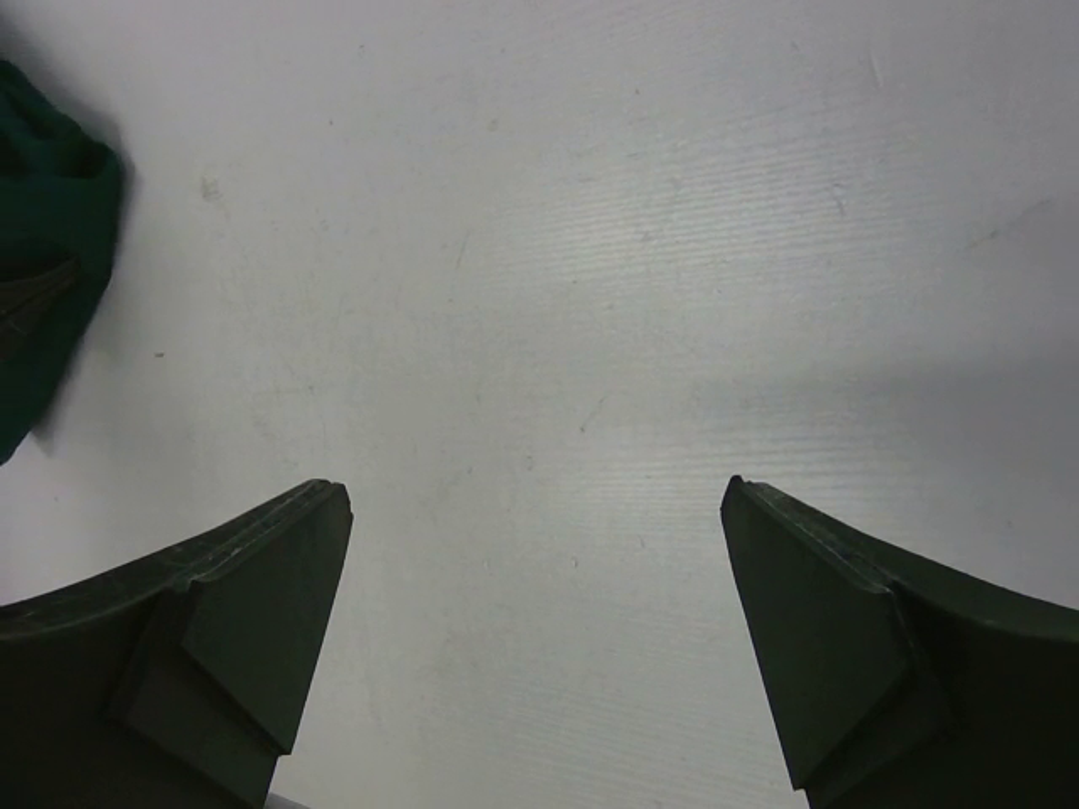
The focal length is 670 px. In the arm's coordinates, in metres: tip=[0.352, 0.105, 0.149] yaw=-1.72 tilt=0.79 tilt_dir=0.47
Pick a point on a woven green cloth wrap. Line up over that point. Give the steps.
Woven green cloth wrap: pixel (61, 181)
Spot straight below the gripper: (705, 373)
Offset right in the image ≈ -0.395 m
Offset up in the image ≈ 0.085 m
Image right, in the arm's axes = (cos(yaw), sin(yaw)) = (cos(-1.72), sin(-1.72)) = (-0.149, -0.989)
Image up, in the arm's axes = (-sin(yaw), cos(yaw)) = (0.989, -0.149)
Move = offset right × image right + offset up × image up = -0.395 × (-0.149, -0.989) + 0.085 × (0.989, -0.149) = (0.143, 0.378) m
Goal = tip + move = (0.352, 0.105) + (0.143, 0.378) = (0.495, 0.483) m
Distance to move = √(0.143² + 0.378²) = 0.404 m
Lined up already (within 0.02 m)? 0.404 ≥ 0.02, so no
